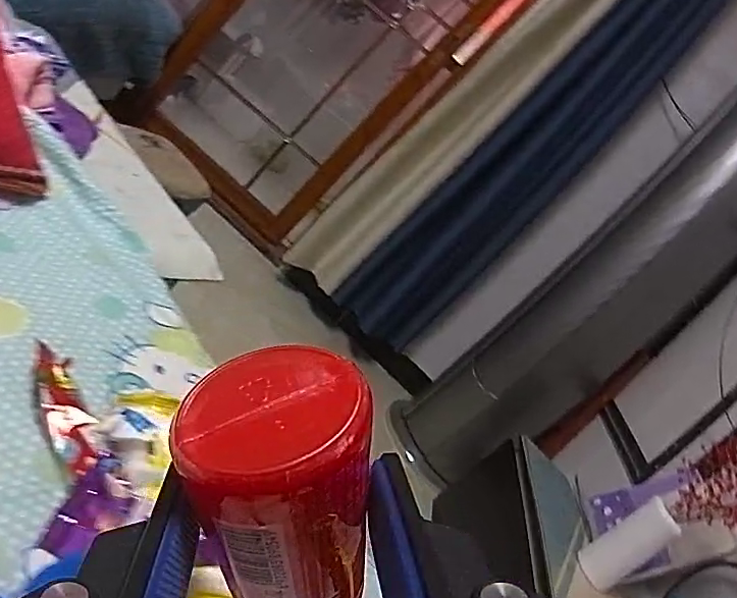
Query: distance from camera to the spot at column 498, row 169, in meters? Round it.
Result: 1.94
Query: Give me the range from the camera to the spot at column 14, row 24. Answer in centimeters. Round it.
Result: 61
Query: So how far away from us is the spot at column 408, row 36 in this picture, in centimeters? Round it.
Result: 222
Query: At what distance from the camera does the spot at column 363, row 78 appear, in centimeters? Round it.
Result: 227
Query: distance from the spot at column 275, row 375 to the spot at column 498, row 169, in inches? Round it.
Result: 76
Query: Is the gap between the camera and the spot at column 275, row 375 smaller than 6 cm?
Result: No.
